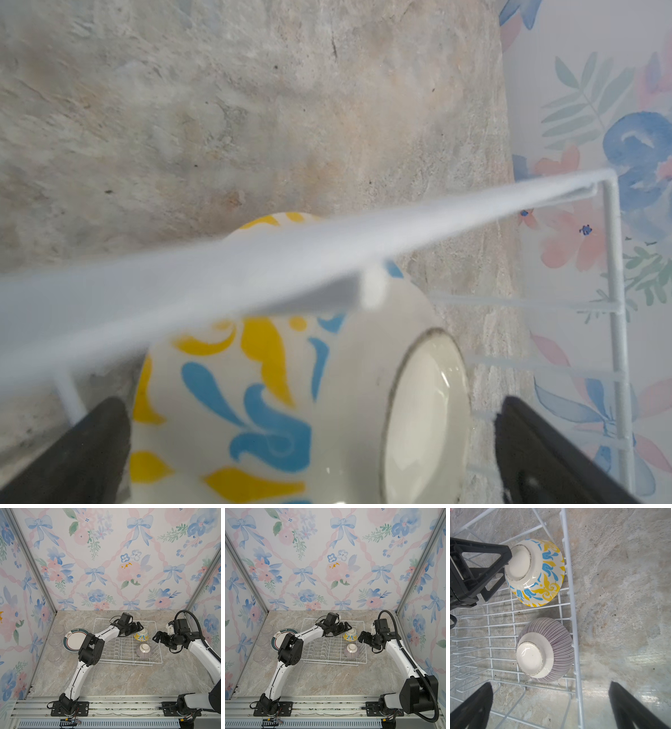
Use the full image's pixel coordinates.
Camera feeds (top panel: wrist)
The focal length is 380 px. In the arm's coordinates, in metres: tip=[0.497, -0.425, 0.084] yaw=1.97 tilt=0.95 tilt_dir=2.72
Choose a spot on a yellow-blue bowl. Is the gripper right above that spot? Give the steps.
Yellow-blue bowl: at (277, 410)
Where the gripper would land: (181, 365)
Gap right in the image ≈ -0.012 m (measured in the arm's xy plane; from this camera angle, the point appears right of the landing spot)
Gap up in the image ≈ 0.005 m (measured in the arm's xy plane; from this camera angle, the point appears below the landing spot)
Image right, in the arm's axes = (cos(yaw), sin(yaw)) = (cos(1.97), sin(1.97)) = (-0.389, 0.921)
Image up, in the arm's axes = (-sin(yaw), cos(yaw)) = (-0.921, -0.389)
Move = gap right × image right + gap up × image up = -0.012 × (-0.389, 0.921) + 0.005 × (-0.921, -0.389) = (0.000, -0.013) m
Goal = tip + move = (0.497, -0.425) + (0.000, -0.013) = (0.497, -0.438) m
Distance to move = √(0.000² + (-0.013)²) = 0.013 m
Lined up (within 0.02 m)? 0.013 < 0.02, so yes
